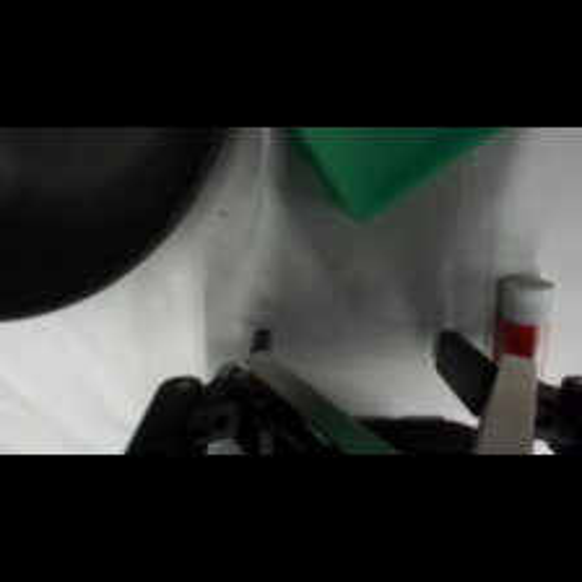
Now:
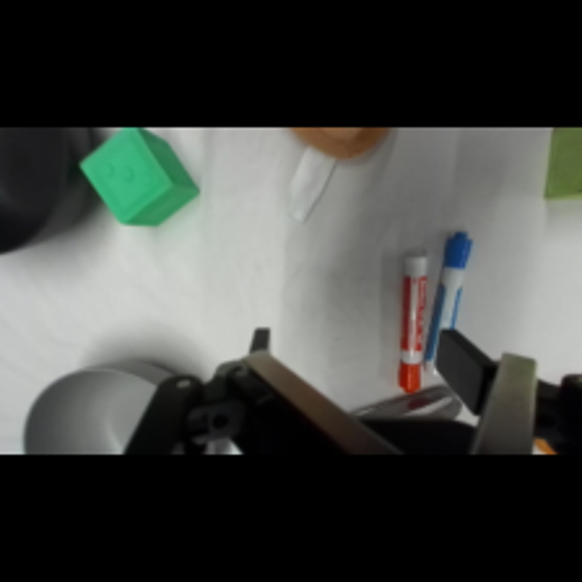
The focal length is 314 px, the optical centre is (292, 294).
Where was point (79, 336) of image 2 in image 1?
hidden
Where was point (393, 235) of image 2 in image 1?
out of view
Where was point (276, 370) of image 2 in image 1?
on the gripper
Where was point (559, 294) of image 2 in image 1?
out of view
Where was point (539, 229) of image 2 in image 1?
out of view
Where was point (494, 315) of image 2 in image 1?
out of view
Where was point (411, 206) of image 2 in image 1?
out of view
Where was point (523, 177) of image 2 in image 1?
out of view
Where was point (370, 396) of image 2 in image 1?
out of view
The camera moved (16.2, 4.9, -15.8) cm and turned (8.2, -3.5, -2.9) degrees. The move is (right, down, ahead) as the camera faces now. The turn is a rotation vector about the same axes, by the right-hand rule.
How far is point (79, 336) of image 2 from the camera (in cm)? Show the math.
In image 1: hidden, so can't triangulate
Depth by eye ≈ 33.1 cm
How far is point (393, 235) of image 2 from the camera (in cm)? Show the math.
In image 1: out of view, so can't triangulate
Depth by eye ≈ 27.8 cm
